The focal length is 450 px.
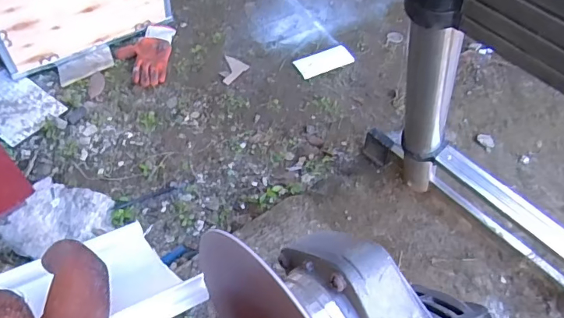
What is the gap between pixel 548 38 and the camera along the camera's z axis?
1.391 feet

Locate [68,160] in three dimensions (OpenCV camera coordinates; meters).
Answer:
(-0.488, 0.003, 1.042)

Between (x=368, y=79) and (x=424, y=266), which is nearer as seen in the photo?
(x=424, y=266)

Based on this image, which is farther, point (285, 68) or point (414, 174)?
point (285, 68)

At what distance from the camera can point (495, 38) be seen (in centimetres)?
47.8

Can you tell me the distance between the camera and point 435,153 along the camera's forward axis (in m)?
0.82

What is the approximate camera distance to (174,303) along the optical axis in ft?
0.65

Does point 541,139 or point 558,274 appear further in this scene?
point 541,139

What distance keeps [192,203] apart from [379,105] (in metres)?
0.54

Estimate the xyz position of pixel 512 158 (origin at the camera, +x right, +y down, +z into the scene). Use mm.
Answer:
(543, -1, 1073)

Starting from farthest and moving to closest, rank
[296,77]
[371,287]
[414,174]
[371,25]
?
[371,25] → [296,77] → [414,174] → [371,287]

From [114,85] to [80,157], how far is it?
0.758 feet

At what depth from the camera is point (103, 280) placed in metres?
0.19

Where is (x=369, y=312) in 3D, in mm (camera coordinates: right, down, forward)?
(30, 53, 156)

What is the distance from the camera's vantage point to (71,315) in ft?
0.55

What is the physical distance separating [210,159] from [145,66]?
0.35 metres

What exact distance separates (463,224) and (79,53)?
3.452ft

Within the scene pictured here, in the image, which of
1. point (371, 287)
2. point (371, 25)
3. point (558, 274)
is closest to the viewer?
point (371, 287)

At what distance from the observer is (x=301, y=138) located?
1.11m

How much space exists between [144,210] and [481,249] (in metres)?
0.71

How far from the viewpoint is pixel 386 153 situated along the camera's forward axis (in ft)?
3.39

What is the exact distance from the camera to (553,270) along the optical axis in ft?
2.74

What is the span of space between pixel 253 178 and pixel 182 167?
0.17 m
